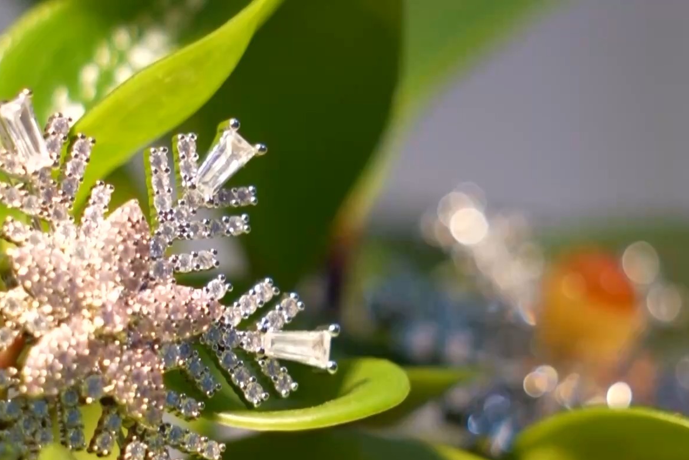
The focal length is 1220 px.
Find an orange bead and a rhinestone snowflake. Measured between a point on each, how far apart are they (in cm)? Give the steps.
Orange bead: at (588, 310), depth ≈ 13.9 cm
Rhinestone snowflake: at (103, 317), depth ≈ 8.2 cm
Difference across the image ≈ 4.7 cm
Depth difference = 13.9 - 8.2 = 5.7 cm
Straight-line distance = √(difference across the image² + depth difference²) = √(4.7² + 5.7²) = 7.4 cm
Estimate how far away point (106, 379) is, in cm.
8.2
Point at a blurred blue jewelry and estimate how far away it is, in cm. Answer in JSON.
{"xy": [508, 340], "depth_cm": 14.1}
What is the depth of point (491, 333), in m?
0.140
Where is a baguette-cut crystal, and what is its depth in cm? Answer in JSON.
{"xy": [20, 133], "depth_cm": 8.4}
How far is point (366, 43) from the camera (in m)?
0.097
